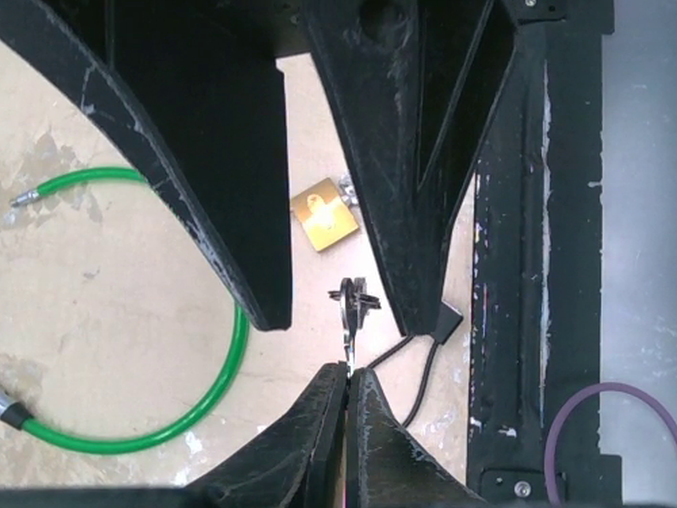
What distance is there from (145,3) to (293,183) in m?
0.445

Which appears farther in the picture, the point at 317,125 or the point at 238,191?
the point at 317,125

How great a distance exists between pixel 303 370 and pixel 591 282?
10.53 inches

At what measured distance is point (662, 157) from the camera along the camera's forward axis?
0.504 m

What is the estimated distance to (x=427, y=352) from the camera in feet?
1.687

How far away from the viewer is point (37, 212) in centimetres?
60.6

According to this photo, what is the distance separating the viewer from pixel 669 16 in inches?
20.76

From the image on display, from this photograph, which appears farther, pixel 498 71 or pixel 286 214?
pixel 286 214

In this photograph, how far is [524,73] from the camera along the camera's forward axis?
541 mm

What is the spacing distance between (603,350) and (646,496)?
125 millimetres

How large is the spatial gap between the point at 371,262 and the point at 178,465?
25.7 centimetres

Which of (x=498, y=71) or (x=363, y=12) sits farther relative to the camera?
(x=498, y=71)

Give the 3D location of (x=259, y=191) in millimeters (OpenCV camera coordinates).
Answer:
(-20, -16, 153)

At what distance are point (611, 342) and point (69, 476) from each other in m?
0.507

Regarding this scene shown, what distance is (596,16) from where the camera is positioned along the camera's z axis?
537mm

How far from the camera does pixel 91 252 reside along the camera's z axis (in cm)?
58.8

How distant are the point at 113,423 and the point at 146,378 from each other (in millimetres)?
52

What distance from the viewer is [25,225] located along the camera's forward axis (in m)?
0.606

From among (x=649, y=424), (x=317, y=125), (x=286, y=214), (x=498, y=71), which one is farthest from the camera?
(x=317, y=125)

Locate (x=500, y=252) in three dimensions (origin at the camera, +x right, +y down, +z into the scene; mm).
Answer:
(146, -1, 516)

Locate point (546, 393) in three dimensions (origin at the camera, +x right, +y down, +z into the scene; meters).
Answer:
(0.179, 0.120, 0.483)

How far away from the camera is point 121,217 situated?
58.9cm

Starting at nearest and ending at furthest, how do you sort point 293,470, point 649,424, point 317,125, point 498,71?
point 293,470
point 498,71
point 649,424
point 317,125
